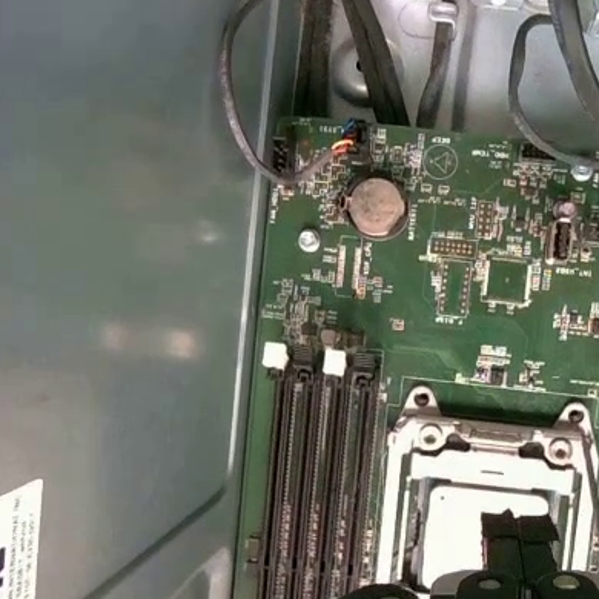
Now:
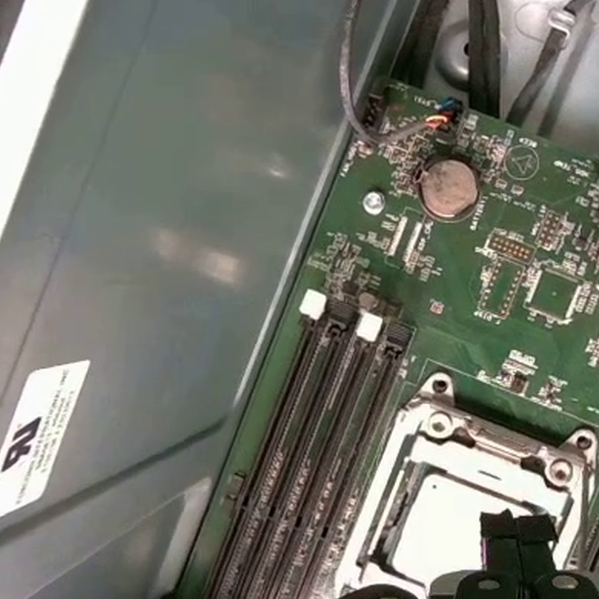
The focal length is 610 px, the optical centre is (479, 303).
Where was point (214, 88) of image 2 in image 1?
[91, 182]
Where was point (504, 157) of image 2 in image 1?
[422, 161]
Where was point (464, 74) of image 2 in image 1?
[364, 91]
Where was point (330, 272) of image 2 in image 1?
[287, 319]
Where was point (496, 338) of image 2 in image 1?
[463, 338]
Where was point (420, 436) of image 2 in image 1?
[415, 453]
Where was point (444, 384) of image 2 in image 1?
[425, 396]
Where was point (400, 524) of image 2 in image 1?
[420, 543]
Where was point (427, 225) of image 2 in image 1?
[366, 247]
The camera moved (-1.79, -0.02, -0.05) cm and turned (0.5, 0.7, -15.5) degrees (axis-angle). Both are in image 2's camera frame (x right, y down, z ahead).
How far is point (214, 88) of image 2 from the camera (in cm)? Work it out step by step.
Match in image 1: (91, 182)
Lens distortion: small
Corrected for the turn = (91, 182) rotated by (-0.5, -0.7, 15.5) degrees = (128, 86)
Disparity in x = 128 - 214 = -86 px
Pixels from centre = 128 - 479 = -351 px
Depth = (focal length · move right - pixels from centre · move ahead) / disparity = (610 · (-1.79) - (-351) · (-0.05)) / (-86) = (-1091.9 - 17.55) / (-86) = -1109.45 / (-86) = 12.9 cm
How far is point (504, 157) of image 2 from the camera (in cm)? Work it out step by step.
Match in image 1: (422, 161)
Lens distortion: small
Corrected for the turn = (422, 161) rotated by (-0.5, -0.7, 15.5) degrees = (454, 155)
Disparity in x = 454 - 504 = -50 px
Pixels from centre = 454 - 479 = -25 px
Depth = (focal length · move right - pixels from centre · move ahead) / disparity = (610 · (-1.79) - (-25) · (-0.05)) / (-50) = (-1091.9 - 1.25) / (-50) = -1093.15 / (-50) = 21.9 cm
